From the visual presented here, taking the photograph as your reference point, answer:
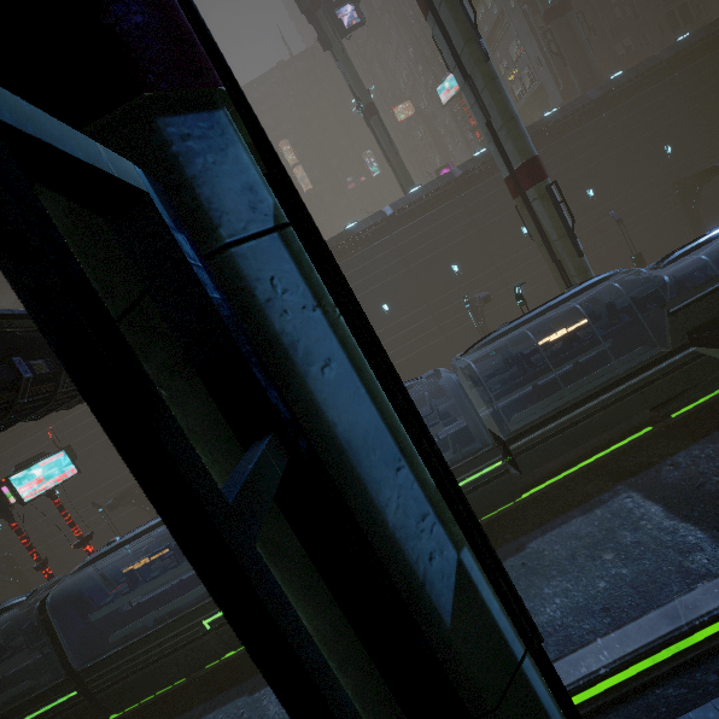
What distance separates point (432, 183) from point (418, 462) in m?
32.1

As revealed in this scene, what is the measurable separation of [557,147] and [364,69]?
204ft

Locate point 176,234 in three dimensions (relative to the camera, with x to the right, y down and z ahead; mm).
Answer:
(-532, -363, 1108)

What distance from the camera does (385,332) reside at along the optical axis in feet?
98.8

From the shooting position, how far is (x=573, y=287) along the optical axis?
45.2 feet

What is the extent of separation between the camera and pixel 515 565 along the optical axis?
12161 mm

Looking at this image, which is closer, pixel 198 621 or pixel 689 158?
pixel 198 621

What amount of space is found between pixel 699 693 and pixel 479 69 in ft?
66.6

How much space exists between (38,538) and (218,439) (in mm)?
41156

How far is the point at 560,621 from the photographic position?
9.86 meters

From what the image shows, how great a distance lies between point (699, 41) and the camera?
29409mm

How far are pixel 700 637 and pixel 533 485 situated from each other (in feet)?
22.1

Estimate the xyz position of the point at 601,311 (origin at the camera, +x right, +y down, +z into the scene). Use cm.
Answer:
(1074, -212, 1739)

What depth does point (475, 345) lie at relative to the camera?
45.1 ft

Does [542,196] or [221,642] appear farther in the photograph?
[542,196]

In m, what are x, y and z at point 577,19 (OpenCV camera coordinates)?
(18.14, -28.32, 32.42)

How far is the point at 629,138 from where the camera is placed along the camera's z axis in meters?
29.4

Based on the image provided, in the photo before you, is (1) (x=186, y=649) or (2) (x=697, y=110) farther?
(2) (x=697, y=110)

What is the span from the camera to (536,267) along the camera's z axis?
30112mm

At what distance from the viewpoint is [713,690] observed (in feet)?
23.2

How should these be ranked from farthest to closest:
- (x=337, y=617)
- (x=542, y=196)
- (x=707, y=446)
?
(x=542, y=196) > (x=707, y=446) > (x=337, y=617)

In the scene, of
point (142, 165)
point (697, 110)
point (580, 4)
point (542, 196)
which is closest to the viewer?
point (142, 165)

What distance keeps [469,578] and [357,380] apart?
0.93 meters
